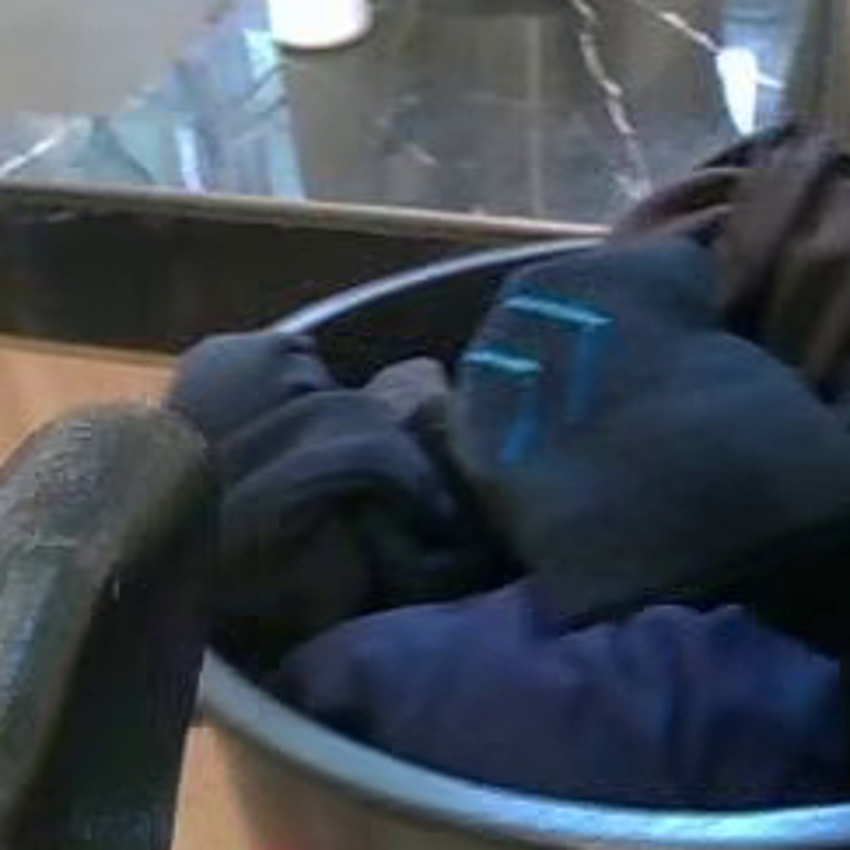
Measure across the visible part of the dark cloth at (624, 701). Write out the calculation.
Real size ≈ 10.6 cm
Endpoints: (286, 662), (849, 727)
Size in the image = √((849 − 286)² + (727 − 662)²) = 567 px
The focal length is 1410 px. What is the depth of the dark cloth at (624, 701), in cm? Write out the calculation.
Depth = focal length × real size / size in the image = 1410 × 10.6 / 567 = 26.4 cm
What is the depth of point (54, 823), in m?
0.065
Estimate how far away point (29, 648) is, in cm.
6.7
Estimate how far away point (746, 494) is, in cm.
27.7
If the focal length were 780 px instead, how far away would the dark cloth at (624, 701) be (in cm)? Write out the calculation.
Depth = focal length × real size / size in the image = 780 × 10.6 / 567 = 14.6 cm
